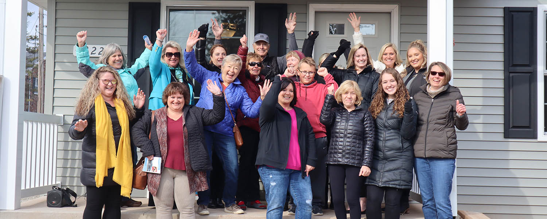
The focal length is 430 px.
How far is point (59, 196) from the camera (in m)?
4.543
